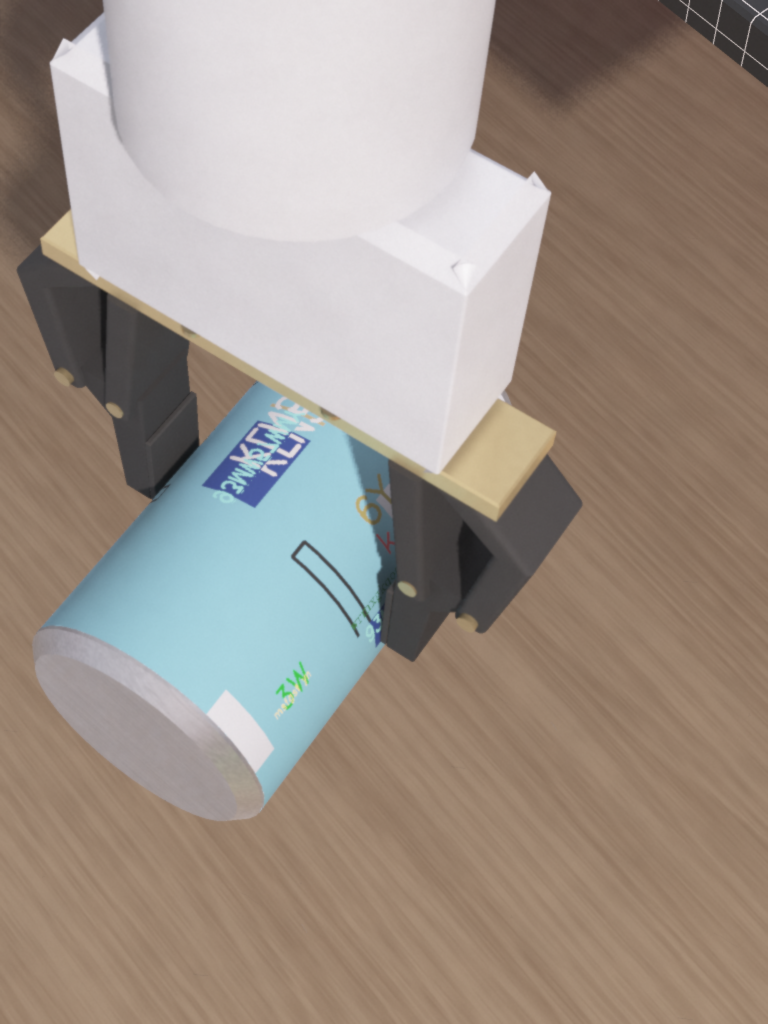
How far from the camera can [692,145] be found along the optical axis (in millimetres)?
1870

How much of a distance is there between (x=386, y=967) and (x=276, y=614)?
44.12 inches

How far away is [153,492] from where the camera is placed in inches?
16.75

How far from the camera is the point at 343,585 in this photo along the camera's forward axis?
1.303ft

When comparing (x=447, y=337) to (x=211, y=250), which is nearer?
(x=447, y=337)

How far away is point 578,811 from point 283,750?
1.155 m

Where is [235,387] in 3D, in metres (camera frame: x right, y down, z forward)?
(-0.148, -0.124, 1.731)

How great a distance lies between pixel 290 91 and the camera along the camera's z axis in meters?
0.250

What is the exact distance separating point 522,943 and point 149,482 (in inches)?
43.75

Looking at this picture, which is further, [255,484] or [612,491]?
[612,491]

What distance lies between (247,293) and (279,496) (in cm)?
8.4

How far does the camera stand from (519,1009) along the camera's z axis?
1.430 meters

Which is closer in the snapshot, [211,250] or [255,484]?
[211,250]

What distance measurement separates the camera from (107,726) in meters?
0.405

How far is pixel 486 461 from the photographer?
0.337m

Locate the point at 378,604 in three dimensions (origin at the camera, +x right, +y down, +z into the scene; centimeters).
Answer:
(-0.1, 2.2, 40.6)

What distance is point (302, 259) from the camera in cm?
30.3
